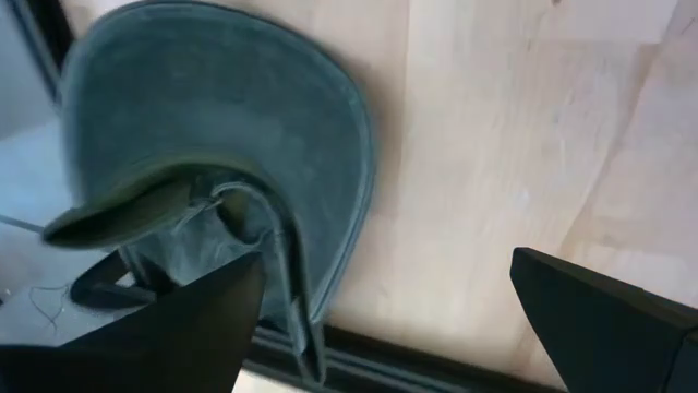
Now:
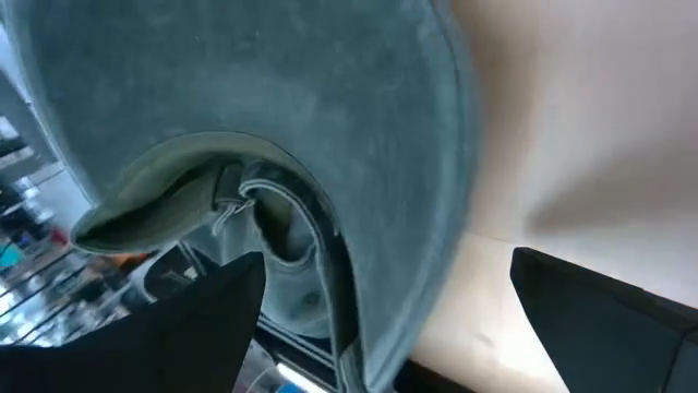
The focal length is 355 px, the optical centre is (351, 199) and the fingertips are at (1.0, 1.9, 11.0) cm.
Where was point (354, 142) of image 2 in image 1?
[305, 154]
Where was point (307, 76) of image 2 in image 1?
[276, 112]
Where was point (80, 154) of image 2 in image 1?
[83, 160]
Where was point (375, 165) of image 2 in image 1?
[320, 170]
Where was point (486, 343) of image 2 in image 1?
[385, 295]
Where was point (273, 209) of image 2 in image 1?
[231, 209]
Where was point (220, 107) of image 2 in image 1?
[208, 132]
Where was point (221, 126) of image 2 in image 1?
[205, 144]
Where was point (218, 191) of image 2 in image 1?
[194, 192]
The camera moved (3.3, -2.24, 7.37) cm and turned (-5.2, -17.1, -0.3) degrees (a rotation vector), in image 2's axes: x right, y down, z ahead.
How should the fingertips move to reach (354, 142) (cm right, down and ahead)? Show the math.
Match in image 1: (305, 154)
Lens distortion: small
Without the rotation = (305, 154) rotated by (5.2, 17.1, 0.3) degrees = (412, 120)
Parallax in x = 412 - 354 = 58 px
Pixels from centre = 412 - 351 = 61 px
Depth = (focal length * move right - pixels from centre * move ahead) / parallax = (355 * 3.3 - 61 * 7.37) / 58 = (1171.5 - 449.57) / 58 = 721.93 / 58 = 12.4 cm
Right of the camera = (x - centre x) * depth / focal length = (354 - 351) * 12.4 / 355 = 0.1 cm
Down from the camera = (y - centre y) * depth / focal length = (142 - 199) * 12.4 / 355 = -2.0 cm
Offset = (right, down, depth) - fingertips = (0.1, -2.0, 12.4) - (1.0, 1.9, 11.0) = (-0.9, -3.9, 1.4) cm
Would closing now pinch that exact spot? no
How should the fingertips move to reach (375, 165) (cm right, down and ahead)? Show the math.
Match in image 1: (320, 170)
Lens distortion: small
Without the rotation = (320, 170) rotated by (5.2, 17.1, 0.3) degrees = (428, 136)
Parallax in x = 428 - 375 = 53 px
Pixels from centre = 428 - 351 = 77 px
Depth = (focal length * move right - pixels from centre * move ahead) / parallax = (355 * 3.3 - 77 * 7.37) / 53 = (1171.5 - 567.49) / 53 = 604.01 / 53 = 11.4 cm
Right of the camera = (x - centre x) * depth / focal length = (375 - 351) * 11.4 / 355 = 0.8 cm
Down from the camera = (y - centre y) * depth / focal length = (165 - 199) * 11.4 / 355 = -1.1 cm
Offset = (right, down, depth) - fingertips = (0.8, -1.1, 11.4) - (1.0, 1.9, 11.0) = (-0.2, -3.0, 0.4) cm
Would closing now pinch that exact spot? no
